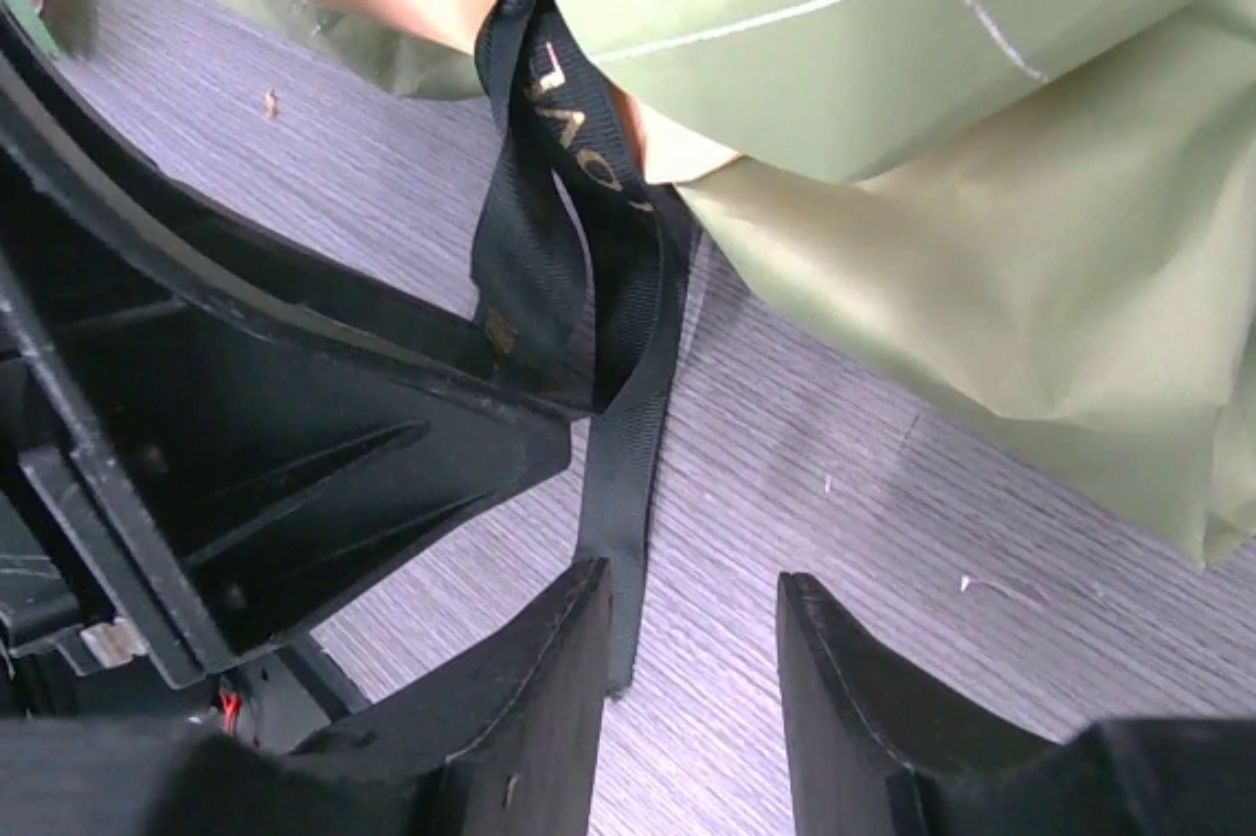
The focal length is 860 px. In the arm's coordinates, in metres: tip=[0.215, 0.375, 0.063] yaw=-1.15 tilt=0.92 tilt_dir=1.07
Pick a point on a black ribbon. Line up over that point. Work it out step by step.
Black ribbon: pixel (554, 104)
Spot straight below the gripper: (826, 538)
Gap right in the image ≈ -0.020 m
Gap up in the image ≈ 0.080 m
Image right, in the arm's axes = (cos(yaw), sin(yaw)) = (cos(-1.15), sin(-1.15)) = (0.408, -0.913)
Image up, in the arm's axes = (-sin(yaw), cos(yaw)) = (0.913, 0.408)
Move = gap right × image right + gap up × image up = -0.020 × (0.408, -0.913) + 0.080 × (0.913, 0.408) = (0.065, 0.051) m
Goal = tip + move = (0.215, 0.375) + (0.065, 0.051) = (0.280, 0.426) m
Distance to move = √(0.065² + 0.051²) = 0.083 m
Lined up before the move (within 0.02 m)? 0.083 ≥ 0.02, so no
